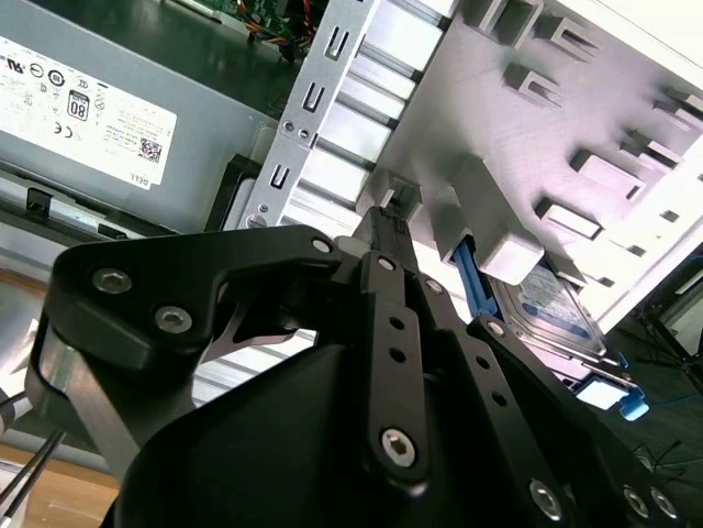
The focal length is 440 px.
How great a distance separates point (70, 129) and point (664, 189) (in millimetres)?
432

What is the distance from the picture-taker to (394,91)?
0.335 m

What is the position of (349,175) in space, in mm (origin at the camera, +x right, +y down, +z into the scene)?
(-1, -73, 372)

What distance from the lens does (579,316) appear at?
32.0 centimetres

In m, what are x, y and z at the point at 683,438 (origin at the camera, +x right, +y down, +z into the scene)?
(1.331, 0.706, 1.717)

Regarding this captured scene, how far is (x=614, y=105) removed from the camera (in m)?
0.327

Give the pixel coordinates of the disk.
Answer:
(555, 309)

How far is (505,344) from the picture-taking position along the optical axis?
0.374 ft

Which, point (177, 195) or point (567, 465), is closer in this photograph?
point (567, 465)

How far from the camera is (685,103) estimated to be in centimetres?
30.9

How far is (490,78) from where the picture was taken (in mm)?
322

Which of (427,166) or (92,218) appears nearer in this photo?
(92,218)

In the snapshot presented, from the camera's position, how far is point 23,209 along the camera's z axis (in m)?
0.211

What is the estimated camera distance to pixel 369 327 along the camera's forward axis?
0.089 metres

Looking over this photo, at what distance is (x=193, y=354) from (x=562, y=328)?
0.280 metres

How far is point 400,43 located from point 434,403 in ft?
0.972

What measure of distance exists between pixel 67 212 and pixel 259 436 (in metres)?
0.200

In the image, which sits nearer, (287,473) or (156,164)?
(287,473)
